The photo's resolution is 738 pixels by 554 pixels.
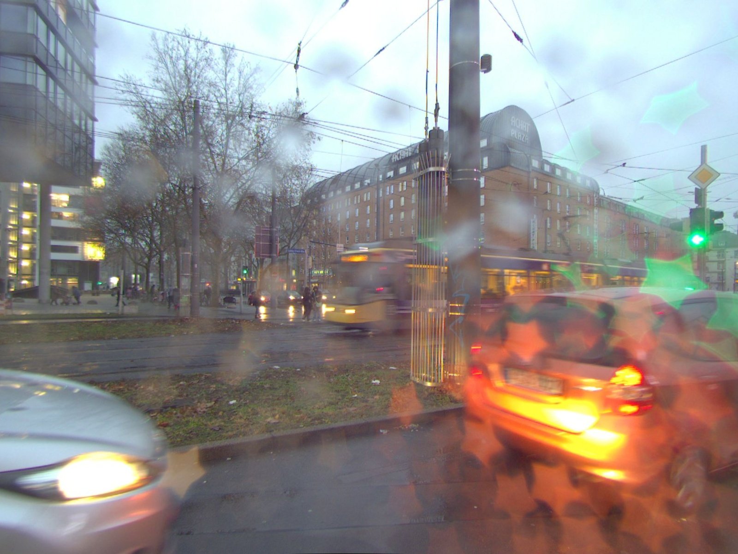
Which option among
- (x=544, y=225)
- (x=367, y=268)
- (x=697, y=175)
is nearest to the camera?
(x=697, y=175)

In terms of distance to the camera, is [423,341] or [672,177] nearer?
[423,341]

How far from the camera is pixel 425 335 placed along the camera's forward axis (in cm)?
646

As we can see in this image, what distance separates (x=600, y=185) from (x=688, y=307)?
28.6 feet

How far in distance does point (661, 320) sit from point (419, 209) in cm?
348

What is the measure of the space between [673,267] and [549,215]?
6961cm

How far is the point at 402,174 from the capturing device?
629 centimetres

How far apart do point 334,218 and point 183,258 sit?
698 cm

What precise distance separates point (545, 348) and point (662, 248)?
29.9ft

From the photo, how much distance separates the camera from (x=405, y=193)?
247 inches

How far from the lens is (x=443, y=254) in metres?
6.21

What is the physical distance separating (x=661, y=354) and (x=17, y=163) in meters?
41.4

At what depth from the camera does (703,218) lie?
2887 centimetres

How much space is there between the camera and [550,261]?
2148 cm

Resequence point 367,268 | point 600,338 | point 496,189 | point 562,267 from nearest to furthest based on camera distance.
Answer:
point 600,338 < point 367,268 < point 562,267 < point 496,189

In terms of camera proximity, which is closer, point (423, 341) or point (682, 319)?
point (682, 319)

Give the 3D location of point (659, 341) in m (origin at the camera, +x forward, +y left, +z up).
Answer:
(3.21, -1.99, -0.43)

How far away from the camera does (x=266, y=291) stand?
125 ft

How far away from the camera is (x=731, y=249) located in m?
10.2

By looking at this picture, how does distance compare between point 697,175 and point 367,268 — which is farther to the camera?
point 367,268

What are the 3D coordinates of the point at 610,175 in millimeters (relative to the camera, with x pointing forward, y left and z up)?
(11224, -5816, 2357)

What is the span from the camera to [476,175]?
6.32 meters

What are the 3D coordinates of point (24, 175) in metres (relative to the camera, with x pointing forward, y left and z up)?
(36.09, 28.20, 8.02)
